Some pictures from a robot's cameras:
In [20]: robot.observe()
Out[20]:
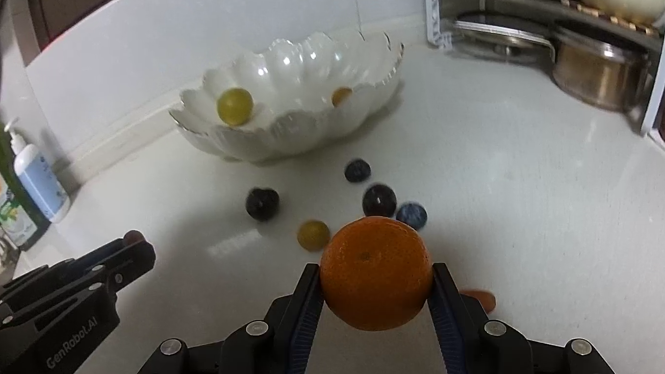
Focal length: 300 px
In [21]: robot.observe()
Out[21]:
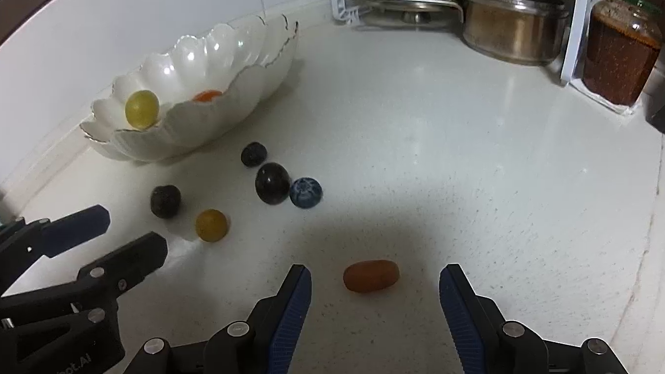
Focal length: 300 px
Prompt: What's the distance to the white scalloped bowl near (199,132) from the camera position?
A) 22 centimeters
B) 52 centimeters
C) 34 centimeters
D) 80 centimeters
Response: A) 22 centimeters

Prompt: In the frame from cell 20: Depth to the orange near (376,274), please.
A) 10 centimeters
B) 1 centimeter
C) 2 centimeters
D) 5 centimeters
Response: A) 10 centimeters

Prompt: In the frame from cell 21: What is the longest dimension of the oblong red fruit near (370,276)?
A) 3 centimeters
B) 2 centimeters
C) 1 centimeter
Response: A) 3 centimeters

